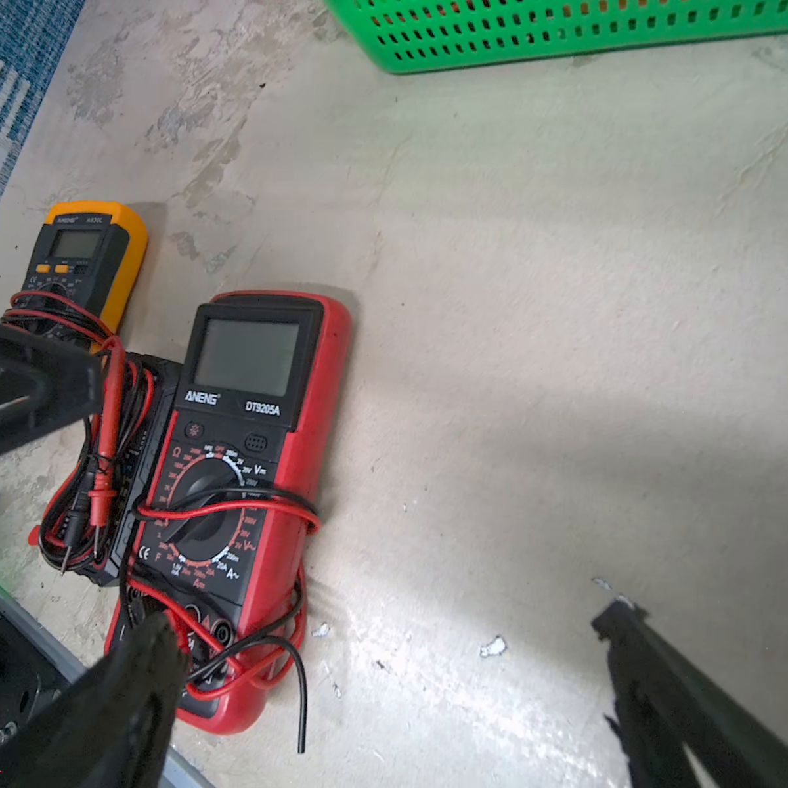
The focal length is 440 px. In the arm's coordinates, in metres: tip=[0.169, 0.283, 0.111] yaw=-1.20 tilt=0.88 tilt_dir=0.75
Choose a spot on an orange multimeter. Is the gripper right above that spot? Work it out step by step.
Orange multimeter: pixel (88, 258)
Where the gripper would land: (492, 603)
Gap right in the picture ≈ -0.257 m
Gap up in the picture ≈ 0.199 m
Picture right, in the arm's axes = (cos(yaw), sin(yaw)) = (cos(-1.20), sin(-1.20)) = (0.362, -0.932)
Picture up, in the arm's axes = (-sin(yaw), cos(yaw)) = (0.932, 0.362)
Move = gap right × picture right + gap up × picture up = -0.257 × (0.362, -0.932) + 0.199 × (0.932, 0.362) = (0.092, 0.312) m
Goal = tip + move = (0.169, 0.283) + (0.092, 0.312) = (0.261, 0.595) m
Distance to move = √(0.092² + 0.312²) = 0.325 m
Lined up (within 0.02 m)? 0.325 ≥ 0.02, so no
